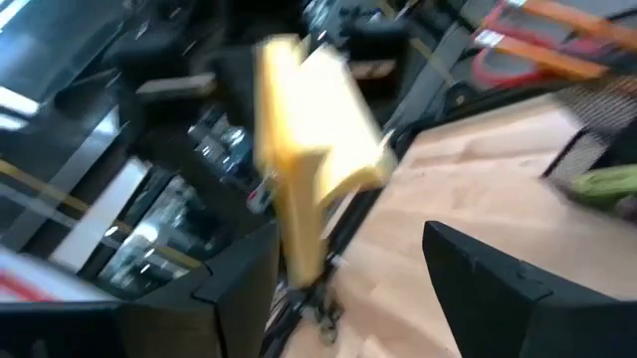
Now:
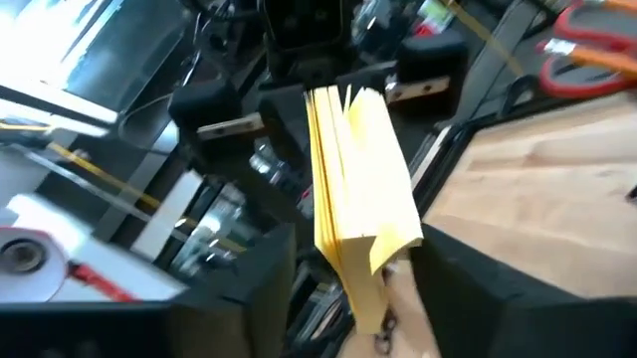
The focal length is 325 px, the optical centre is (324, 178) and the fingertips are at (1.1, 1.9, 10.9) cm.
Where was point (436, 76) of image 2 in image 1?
[382, 58]
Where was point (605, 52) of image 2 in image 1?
[528, 45]
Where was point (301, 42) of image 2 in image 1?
[255, 7]
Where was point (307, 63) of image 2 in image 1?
[260, 27]
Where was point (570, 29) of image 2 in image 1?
[498, 24]
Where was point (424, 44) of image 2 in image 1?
[371, 26]
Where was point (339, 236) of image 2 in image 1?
[291, 147]
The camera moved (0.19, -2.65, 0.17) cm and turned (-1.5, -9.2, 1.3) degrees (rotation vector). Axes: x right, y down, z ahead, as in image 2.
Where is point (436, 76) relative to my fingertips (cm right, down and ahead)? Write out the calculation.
Same point in image 1: (382, 58)
Lens distortion: small
Without the rotation = (382, 58) rotated by (1.5, 9.2, -1.3) degrees = (436, 41)
Parallax in y = 41 - 76 = -35 px
Pixels from centre = 41 - 178 = -137 px
Depth = (focal length · move down - pixels from centre · move ahead) / parallax = (325 · (-2.65) - (-137) · 0.17) / (-35) = (-861.25 - (-23.29)) / (-35) = -837.96 / (-35) = 23.9 cm
Right of the camera = (x - centre x) · depth / focal length = (436 - 324) · 23.9 / 325 = 8.2 cm
Down from the camera = (y - centre y) · depth / focal length = (76 - 178) · 23.9 / 325 = -7.5 cm
From the fingertips = (right, down, depth) - fingertips = (8.2, -7.5, 23.9) - (1.1, 1.9, 10.9) = (7.1, -9.4, 13.0) cm
Between the fingers? no
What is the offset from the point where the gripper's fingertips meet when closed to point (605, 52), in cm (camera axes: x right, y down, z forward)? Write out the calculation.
Same point in image 1: (528, 45)
Lens distortion: small
Without the rotation = (528, 45) rotated by (1.5, 9.2, -1.3) degrees = (609, 11)
Parallax in y = 11 - 52 = -41 px
Pixels from centre = 11 - 178 = -167 px
Depth = (focal length · move down - pixels from centre · move ahead) / parallax = (325 · (-2.65) - (-167) · 0.17) / (-41) = (-861.25 - (-28.39)) / (-41) = -832.86 / (-41) = 20.3 cm
Right of the camera ≈ 17.8 cm
Down from the camera ≈ -8.0 cm
From the fingertips = (right, down, depth) - fingertips = (17.8, -8.0, 20.3) - (1.1, 1.9, 10.9) = (16.7, -9.9, 9.4) cm
Between the fingers? no
